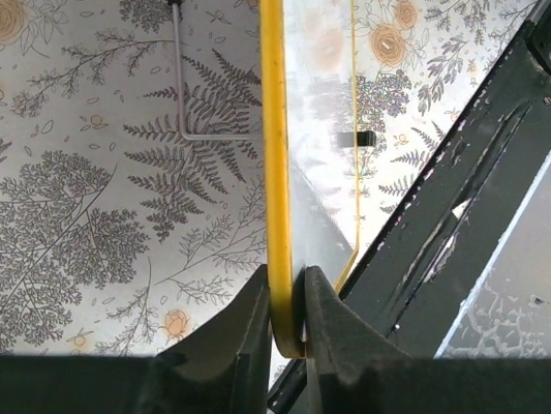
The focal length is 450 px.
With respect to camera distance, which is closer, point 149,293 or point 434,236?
point 149,293

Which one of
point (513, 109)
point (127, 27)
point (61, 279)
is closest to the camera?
point (61, 279)

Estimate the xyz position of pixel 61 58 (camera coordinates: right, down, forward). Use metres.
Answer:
(-0.150, -0.104, 0.319)

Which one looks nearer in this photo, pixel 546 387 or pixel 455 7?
pixel 546 387

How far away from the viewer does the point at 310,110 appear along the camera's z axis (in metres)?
0.159

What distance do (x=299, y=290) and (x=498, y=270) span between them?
1.382 feet

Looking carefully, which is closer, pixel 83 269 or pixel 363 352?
pixel 363 352

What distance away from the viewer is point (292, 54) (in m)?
0.131

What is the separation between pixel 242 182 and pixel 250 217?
1.16 inches

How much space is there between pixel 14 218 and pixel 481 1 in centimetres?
49.6

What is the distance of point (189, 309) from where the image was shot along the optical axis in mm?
344

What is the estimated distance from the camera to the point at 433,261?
1.429ft

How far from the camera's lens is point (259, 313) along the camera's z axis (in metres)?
0.099

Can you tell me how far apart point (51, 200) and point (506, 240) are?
0.441 meters

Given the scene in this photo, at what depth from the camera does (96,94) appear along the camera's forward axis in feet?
1.073

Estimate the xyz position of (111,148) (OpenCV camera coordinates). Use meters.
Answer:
(-0.119, -0.042, 0.329)

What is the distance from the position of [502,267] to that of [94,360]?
51.2 centimetres

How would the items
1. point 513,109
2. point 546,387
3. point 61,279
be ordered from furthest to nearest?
point 513,109, point 61,279, point 546,387

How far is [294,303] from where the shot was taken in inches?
4.61

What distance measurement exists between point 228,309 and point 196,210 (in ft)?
0.836

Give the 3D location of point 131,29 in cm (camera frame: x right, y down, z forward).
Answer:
(-10.7, -13.3, 33.9)

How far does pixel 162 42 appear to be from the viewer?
34.7cm

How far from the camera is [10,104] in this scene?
306 mm
